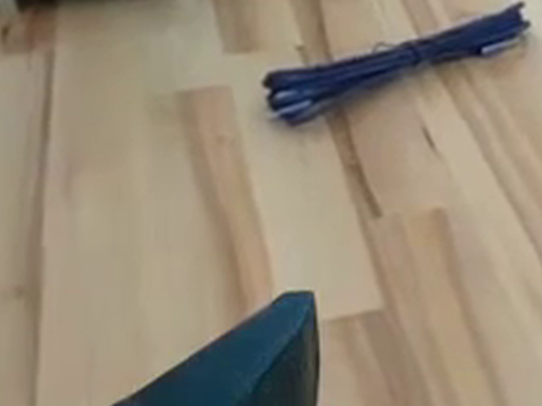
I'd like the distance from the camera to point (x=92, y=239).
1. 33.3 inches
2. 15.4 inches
2
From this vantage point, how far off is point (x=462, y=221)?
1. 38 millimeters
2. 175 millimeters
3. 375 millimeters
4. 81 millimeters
3
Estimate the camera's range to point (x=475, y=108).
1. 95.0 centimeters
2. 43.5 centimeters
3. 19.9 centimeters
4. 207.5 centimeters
2
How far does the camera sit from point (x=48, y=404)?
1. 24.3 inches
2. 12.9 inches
2
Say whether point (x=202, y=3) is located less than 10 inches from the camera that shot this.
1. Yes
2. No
2
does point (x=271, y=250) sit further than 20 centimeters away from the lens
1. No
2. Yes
2
